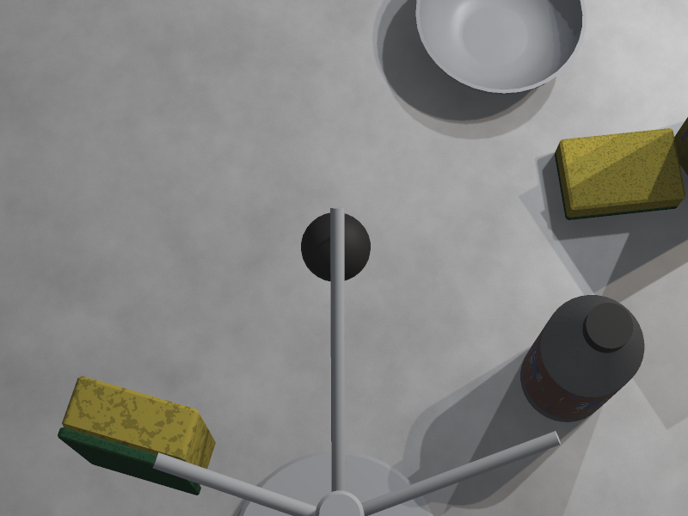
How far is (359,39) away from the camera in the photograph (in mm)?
1091

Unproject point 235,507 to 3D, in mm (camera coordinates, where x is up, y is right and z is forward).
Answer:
(-183, -80, 984)

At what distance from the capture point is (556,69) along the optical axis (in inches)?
41.41

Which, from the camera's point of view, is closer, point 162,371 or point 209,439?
point 209,439

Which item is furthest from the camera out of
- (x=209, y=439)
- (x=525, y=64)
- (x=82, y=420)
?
(x=525, y=64)

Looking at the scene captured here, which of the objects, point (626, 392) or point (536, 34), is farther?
point (536, 34)

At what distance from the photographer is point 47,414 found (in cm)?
100.1

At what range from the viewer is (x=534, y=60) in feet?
3.547

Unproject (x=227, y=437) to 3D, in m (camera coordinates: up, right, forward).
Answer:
(-0.133, -0.087, 0.998)

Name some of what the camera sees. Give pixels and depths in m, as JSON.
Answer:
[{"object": "ball", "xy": [321, 247], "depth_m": 0.748}, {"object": "sponge", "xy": [134, 432], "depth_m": 0.730}]

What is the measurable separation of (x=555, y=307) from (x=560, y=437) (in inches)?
3.93

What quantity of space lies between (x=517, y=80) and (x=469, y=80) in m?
0.040

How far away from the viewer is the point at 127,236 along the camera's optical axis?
1042mm

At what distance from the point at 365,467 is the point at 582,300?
0.675 ft

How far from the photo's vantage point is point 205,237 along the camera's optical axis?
104.2cm

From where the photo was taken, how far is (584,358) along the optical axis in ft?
2.871

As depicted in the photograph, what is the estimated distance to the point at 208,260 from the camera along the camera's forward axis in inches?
40.83

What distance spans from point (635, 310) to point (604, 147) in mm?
127
